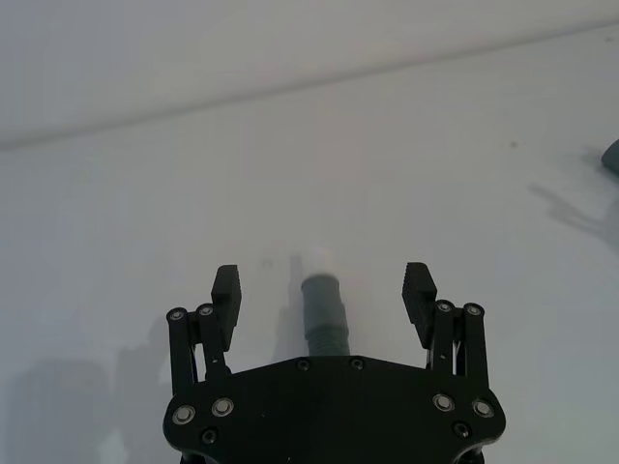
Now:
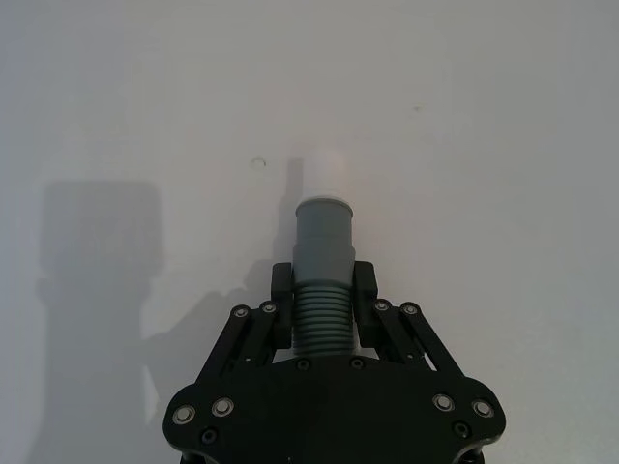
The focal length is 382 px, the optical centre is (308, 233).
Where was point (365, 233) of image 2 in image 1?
[349, 294]
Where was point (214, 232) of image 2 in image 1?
[247, 315]
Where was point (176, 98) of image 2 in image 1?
[201, 232]
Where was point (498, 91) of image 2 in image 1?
[413, 184]
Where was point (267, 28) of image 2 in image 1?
[251, 176]
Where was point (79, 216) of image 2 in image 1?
[152, 324]
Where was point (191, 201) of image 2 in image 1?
hidden
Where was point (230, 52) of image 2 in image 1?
[230, 196]
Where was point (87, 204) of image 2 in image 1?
[155, 315]
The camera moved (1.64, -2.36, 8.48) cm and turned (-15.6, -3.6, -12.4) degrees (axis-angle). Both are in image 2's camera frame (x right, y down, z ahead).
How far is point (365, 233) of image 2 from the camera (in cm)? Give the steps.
In image 1: (349, 294)
Lens distortion: small
Without the rotation = (349, 294) rotated by (15.6, 3.6, 12.4) degrees = (370, 200)
Shift in y = 200 - 233 = -33 px
Pixels from centre = 200 - 233 = -33 px
Depth = (focal length · move down - pixels from centre · move ahead) / shift = (382 · (-2.36) - (-33) · 8.48) / (-33) = (-901.52 - (-279.84)) / (-33) = -621.68 / (-33) = 18.8 cm
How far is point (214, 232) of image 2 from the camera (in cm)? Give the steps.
In image 1: (247, 315)
Lens distortion: small
Without the rotation = (247, 315) rotated by (15.6, 3.6, 12.4) degrees = (268, 198)
Shift in x = 268 - 214 = 54 px
Pixels from centre = 268 - 308 = -40 px
Depth = (focal length · move right - pixels from centre · move ahead) / shift = (382 · 1.64 - (-40) · 8.48) / 54 = (626.48 - (-339.2)) / 54 = 965.68 / 54 = 17.9 cm
